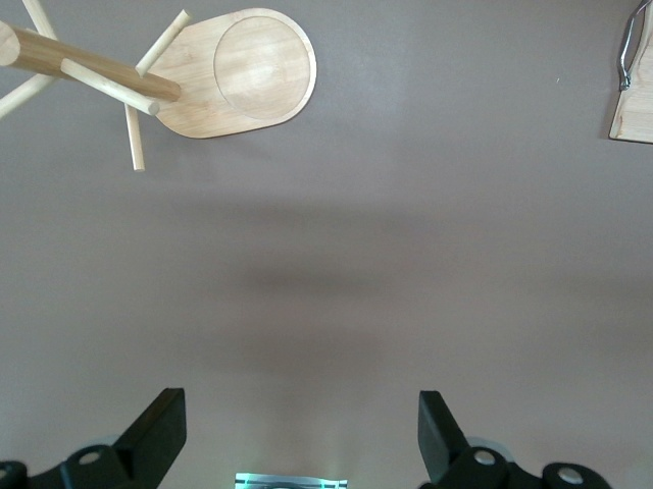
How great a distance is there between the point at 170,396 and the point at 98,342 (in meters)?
0.557

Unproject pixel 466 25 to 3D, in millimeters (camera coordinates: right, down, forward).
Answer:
(171, -278, 489)

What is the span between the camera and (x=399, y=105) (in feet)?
1.687

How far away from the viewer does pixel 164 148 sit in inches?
20.57

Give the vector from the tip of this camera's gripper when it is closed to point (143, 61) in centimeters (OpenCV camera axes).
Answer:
(-16.5, -23.9, 20.5)

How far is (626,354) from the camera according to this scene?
0.630 metres

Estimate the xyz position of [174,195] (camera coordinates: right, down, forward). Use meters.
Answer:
(-0.212, -0.074, 0.541)

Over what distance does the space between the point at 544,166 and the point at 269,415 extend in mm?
564

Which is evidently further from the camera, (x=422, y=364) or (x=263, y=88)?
(x=422, y=364)

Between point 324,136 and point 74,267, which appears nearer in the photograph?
point 324,136

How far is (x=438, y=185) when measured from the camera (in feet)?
1.792

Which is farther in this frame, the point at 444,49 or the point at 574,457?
the point at 574,457

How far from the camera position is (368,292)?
0.590 m

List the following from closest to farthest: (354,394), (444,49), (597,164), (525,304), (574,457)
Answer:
(444,49) → (597,164) → (525,304) → (354,394) → (574,457)

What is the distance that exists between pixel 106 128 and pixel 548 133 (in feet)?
1.928

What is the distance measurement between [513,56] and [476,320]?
372 mm

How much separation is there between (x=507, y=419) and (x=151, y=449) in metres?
0.685

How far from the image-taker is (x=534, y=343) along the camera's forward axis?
0.621 metres

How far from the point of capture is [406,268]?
58.0 cm

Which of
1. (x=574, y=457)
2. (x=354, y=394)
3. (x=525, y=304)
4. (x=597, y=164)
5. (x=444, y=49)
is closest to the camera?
(x=444, y=49)

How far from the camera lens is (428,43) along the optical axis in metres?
0.494

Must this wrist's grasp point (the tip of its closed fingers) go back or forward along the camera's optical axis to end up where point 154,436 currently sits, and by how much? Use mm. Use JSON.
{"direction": "back", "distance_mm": 41}

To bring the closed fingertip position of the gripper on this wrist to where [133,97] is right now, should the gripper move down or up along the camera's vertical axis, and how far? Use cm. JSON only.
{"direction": "up", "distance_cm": 16.2}

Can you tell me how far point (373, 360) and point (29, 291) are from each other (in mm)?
526

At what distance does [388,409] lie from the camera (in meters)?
0.650

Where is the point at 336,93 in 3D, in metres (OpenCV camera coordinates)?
(0.008, -0.200, 0.508)

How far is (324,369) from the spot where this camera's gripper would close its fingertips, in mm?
479
